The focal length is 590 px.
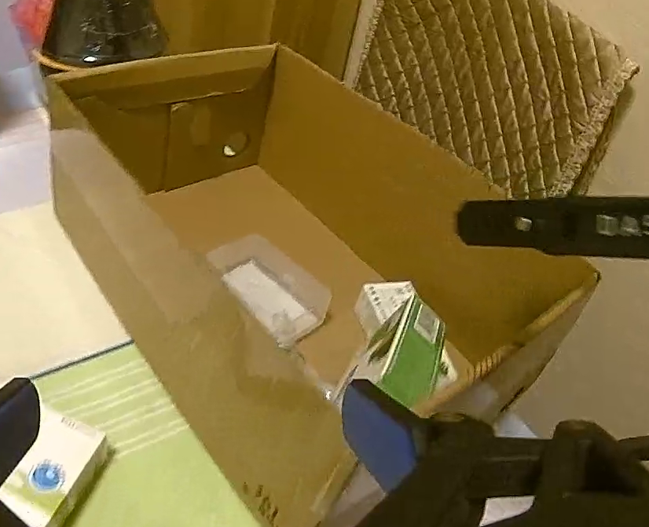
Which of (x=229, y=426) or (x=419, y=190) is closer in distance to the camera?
(x=229, y=426)

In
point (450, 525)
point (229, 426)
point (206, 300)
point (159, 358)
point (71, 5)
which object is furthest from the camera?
point (71, 5)

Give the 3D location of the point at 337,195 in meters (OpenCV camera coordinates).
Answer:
(0.012, -0.057, 0.499)

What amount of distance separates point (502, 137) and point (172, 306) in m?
0.626

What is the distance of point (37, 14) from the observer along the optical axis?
47.0 cm

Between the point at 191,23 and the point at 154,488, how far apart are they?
0.668 m

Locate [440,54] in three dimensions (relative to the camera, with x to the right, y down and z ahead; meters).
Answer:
(0.183, -0.305, 0.827)

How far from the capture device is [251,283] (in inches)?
17.39

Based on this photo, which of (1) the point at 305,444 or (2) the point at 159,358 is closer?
(1) the point at 305,444

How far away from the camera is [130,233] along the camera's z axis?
0.313 m

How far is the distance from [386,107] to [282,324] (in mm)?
592

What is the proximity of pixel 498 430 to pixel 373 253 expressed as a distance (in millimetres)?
178

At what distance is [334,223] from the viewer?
0.512 meters

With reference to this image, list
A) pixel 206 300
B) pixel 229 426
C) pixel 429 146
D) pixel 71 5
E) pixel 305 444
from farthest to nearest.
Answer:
pixel 71 5 > pixel 429 146 > pixel 229 426 > pixel 206 300 > pixel 305 444

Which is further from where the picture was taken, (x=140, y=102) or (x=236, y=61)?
(x=236, y=61)

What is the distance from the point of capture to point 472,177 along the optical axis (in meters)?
0.386

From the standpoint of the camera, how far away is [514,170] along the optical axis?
0.784 m

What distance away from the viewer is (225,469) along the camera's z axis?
0.315 meters

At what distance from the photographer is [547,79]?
0.718 m

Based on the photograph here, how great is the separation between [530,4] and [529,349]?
0.602 m

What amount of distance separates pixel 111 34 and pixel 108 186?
226 millimetres

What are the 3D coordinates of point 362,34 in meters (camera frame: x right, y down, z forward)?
(0.080, -0.403, 0.993)

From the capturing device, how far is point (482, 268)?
0.404m
